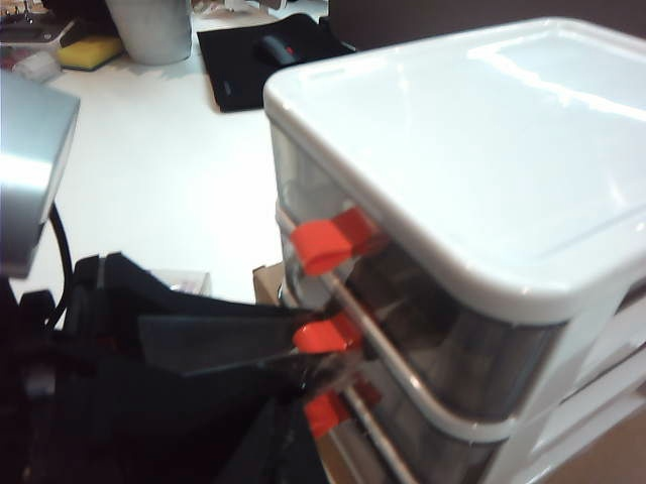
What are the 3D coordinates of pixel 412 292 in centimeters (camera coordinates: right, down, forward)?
(2.3, 1.5, 12.8)

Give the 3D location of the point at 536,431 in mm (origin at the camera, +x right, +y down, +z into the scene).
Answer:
(64, 59, 142)

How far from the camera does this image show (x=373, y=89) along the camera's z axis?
0.162 meters

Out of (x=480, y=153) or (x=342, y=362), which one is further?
(x=342, y=362)

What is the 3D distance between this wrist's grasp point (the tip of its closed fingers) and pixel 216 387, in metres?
0.053

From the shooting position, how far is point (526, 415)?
12.4cm

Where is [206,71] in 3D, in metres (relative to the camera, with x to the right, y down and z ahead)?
(-0.226, -0.314, 0.852)

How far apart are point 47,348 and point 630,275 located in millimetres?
157

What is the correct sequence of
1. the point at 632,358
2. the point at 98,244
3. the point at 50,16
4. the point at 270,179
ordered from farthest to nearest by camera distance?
the point at 50,16 > the point at 270,179 > the point at 98,244 > the point at 632,358

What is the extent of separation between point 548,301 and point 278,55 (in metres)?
0.807

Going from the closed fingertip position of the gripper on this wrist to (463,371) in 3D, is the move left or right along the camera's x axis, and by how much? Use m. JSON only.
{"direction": "right", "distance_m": 0.044}

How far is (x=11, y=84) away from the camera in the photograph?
0.114 metres

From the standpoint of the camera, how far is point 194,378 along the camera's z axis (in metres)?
0.140

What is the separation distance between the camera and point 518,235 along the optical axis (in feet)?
0.339

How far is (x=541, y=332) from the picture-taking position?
9.9 cm

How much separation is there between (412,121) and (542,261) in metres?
0.066

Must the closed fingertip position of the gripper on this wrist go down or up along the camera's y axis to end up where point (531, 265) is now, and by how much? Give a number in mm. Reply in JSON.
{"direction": "up", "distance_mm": 32}

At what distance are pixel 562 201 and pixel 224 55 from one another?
847mm

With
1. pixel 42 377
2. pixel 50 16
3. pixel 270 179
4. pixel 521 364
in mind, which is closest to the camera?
pixel 521 364

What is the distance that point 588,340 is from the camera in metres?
0.114

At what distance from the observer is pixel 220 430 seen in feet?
0.465

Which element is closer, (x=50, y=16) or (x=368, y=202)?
(x=368, y=202)

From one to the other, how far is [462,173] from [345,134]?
0.037 meters

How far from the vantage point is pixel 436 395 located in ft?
0.426

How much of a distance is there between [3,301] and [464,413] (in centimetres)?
14.1

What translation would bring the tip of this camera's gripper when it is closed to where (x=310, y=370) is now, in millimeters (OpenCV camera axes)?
(2, 11, 75)
